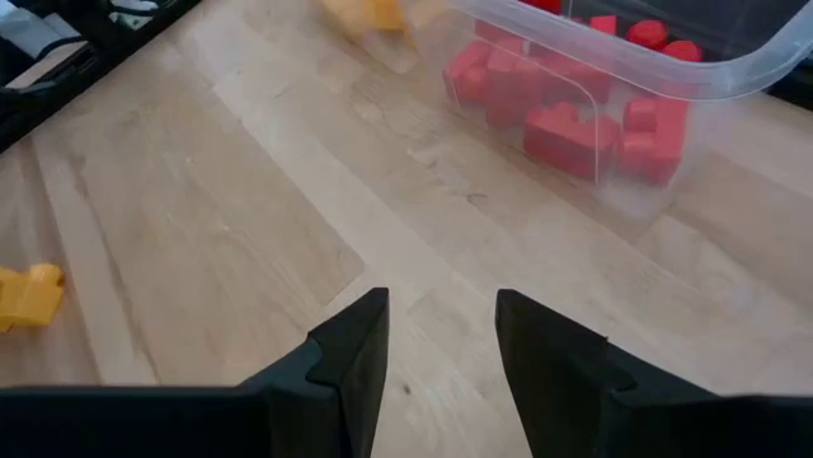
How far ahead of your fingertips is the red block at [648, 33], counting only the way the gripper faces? 247mm along the approach axis.
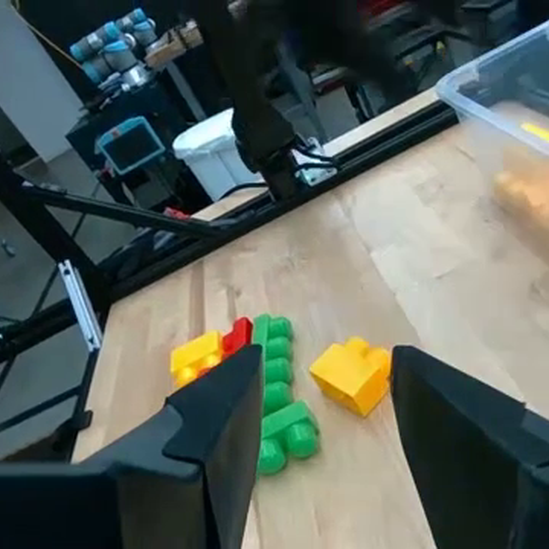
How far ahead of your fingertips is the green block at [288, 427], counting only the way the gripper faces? 262mm along the approach axis.
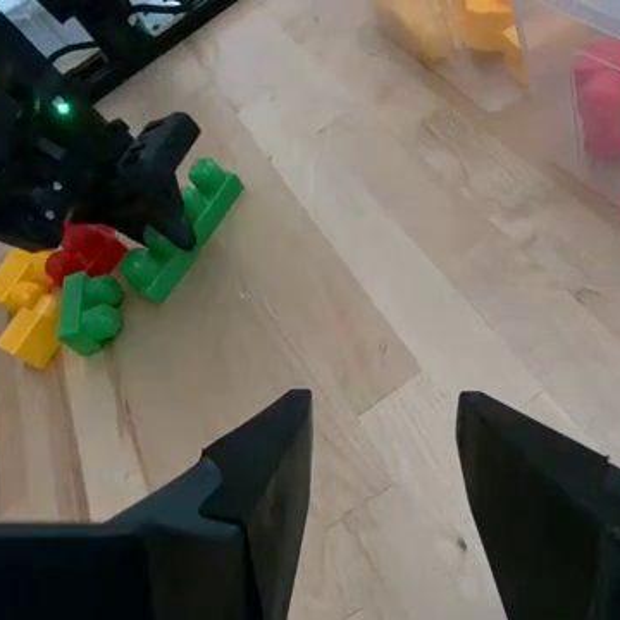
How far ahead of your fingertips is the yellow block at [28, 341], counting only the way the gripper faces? 318mm along the approach axis.
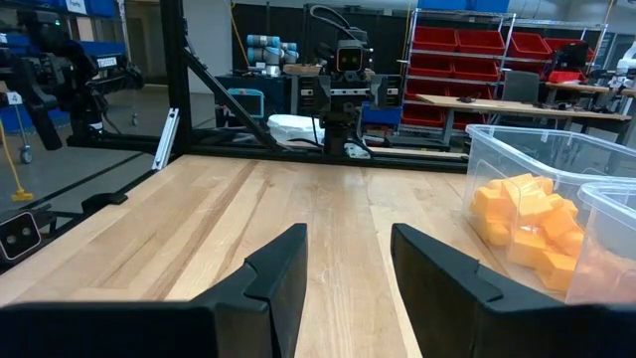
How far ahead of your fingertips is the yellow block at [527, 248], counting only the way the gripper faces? 256mm along the approach axis.
